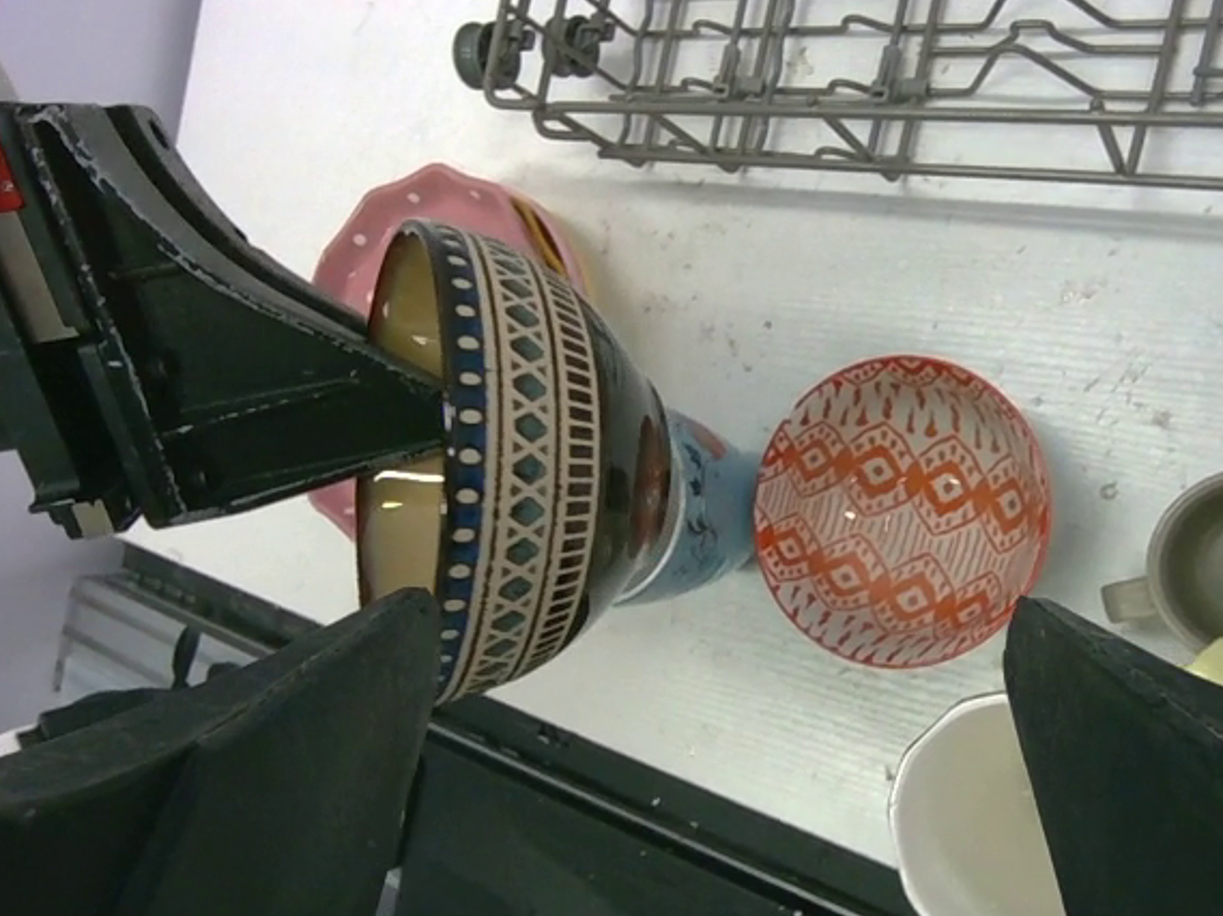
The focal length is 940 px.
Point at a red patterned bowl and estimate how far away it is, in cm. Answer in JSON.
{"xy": [901, 508], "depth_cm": 40.0}
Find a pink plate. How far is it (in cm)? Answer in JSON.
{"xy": [445, 196], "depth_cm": 47.9}
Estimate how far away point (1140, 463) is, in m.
0.36
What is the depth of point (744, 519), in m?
0.39
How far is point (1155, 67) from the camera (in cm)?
37.0
